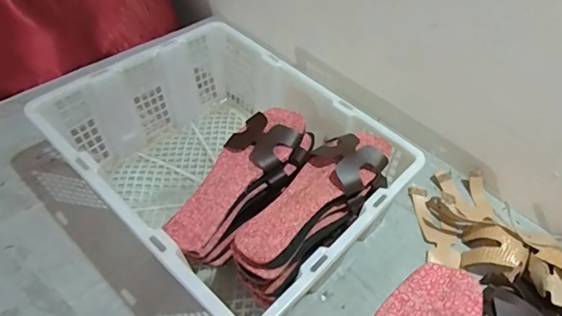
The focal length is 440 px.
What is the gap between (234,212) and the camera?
1.998 feet

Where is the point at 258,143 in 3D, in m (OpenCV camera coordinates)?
(-0.028, -0.022, 0.623)

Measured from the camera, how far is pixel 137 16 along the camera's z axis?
3.650ft

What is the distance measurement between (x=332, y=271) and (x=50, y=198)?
0.48 meters

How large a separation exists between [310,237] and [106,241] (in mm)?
332

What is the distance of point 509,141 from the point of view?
0.67 metres

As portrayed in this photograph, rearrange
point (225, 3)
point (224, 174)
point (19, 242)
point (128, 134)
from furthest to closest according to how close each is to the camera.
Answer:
point (225, 3), point (128, 134), point (19, 242), point (224, 174)

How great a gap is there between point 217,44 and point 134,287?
1.452ft

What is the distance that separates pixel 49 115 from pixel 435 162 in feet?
2.14

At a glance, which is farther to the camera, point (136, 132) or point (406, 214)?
point (136, 132)

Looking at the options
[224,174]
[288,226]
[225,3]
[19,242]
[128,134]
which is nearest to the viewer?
[288,226]

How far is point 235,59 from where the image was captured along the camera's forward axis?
0.86 m

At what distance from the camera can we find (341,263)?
0.69m

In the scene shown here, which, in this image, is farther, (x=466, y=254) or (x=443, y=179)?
(x=443, y=179)

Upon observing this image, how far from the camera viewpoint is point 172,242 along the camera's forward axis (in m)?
0.55

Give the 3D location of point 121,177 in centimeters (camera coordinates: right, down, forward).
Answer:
(-26.5, 3.1, 79.7)

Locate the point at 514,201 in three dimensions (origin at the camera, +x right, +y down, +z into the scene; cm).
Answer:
(41.8, 7.8, 73.2)

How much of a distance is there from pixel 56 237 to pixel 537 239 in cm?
74.7

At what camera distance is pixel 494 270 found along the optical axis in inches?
25.38

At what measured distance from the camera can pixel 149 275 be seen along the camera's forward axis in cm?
68.1

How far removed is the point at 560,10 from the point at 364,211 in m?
0.37

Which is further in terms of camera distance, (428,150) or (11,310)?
(428,150)

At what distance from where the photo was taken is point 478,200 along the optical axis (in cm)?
75.5
